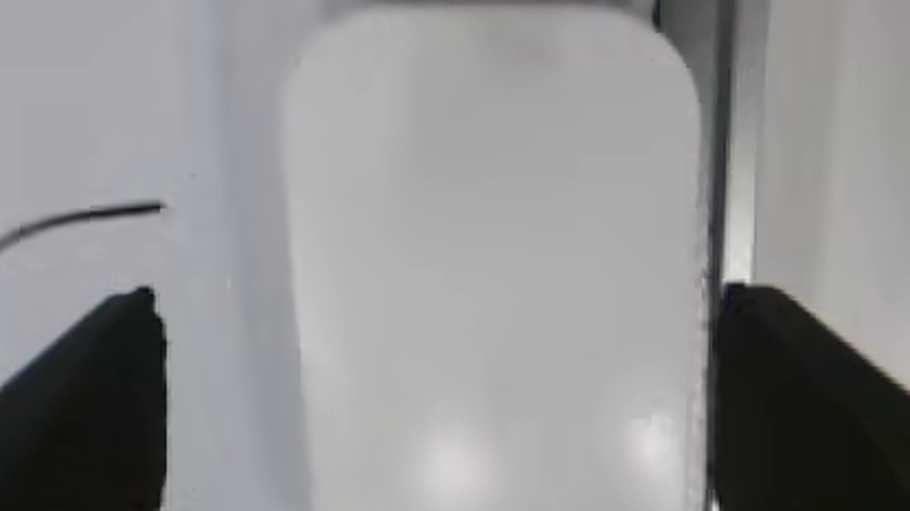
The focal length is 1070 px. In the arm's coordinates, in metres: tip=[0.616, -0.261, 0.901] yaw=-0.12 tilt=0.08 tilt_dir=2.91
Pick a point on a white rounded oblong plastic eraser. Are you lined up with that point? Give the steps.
White rounded oblong plastic eraser: pixel (492, 161)
Spot straight below the gripper: (450, 204)
Error right in the picture ≈ 0.005 m
Error up in the picture ≈ 0.007 m
Picture right, in the arm's axes = (cos(yaw), sin(yaw)) = (cos(-0.12), sin(-0.12)) = (0.993, -0.120)
Picture up, in the arm's axes = (-sin(yaw), cos(yaw)) = (0.120, 0.993)
Move = error right × picture right + error up × picture up = 0.005 × (0.993, -0.120) + 0.007 × (0.120, 0.993) = (0.006, 0.006) m
Target = tip + move = (0.616, -0.261) + (0.006, 0.006) = (0.622, -0.255) m
Length of the move = √(0.006² + 0.006²) = 0.008 m
Lined up (within 0.02 m)? 0.008 < 0.02, so yes
